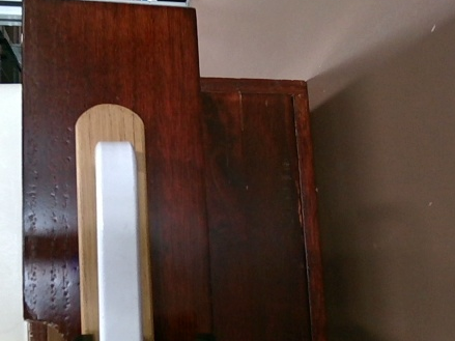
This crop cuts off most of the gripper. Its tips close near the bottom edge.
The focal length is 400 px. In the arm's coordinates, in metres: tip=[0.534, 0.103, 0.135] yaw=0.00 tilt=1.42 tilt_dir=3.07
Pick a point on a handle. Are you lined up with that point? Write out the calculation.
Handle: at (119, 243)
Spot straight below the gripper: (448, 310)
Offset right in the picture ≈ 0.015 m (as if seen from straight overhead; perspective puts the point's pixel left of the landing spot)
Offset up in the picture ≈ 0.041 m
Picture right, in the arm's axes = (cos(yaw), sin(yaw)) = (cos(0.00), sin(0.00)) = (1.000, 0.000)
Picture up, in the arm's axes = (-sin(yaw), cos(yaw)) = (0.000, 1.000)
Move = offset right * picture right + offset up * picture up = 0.015 * (1.000, 0.000) + 0.041 * (0.000, 1.000) = (0.015, 0.041) m
Target = tip + move = (0.534, 0.103) + (0.015, 0.041) = (0.549, 0.144) m
Distance to move = sqrt(0.015^2 + 0.041^2) = 0.044 m
Lined up (within 0.02 m)? 0.044 >= 0.02, so no
